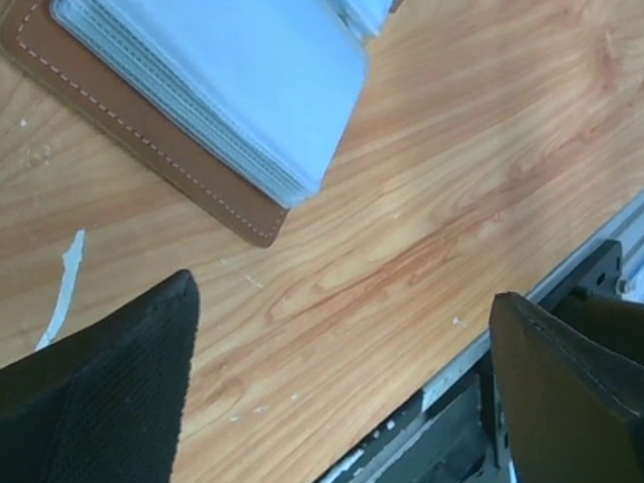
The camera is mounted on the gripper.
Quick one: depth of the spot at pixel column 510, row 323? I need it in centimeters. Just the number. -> 14.0
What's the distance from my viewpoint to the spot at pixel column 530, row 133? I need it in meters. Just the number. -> 0.358
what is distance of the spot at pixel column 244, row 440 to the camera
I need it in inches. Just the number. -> 8.9
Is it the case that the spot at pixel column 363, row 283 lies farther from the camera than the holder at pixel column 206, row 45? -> Yes.
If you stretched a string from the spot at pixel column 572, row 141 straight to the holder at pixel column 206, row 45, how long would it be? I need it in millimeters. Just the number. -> 295
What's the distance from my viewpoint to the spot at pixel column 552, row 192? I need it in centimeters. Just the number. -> 39.1
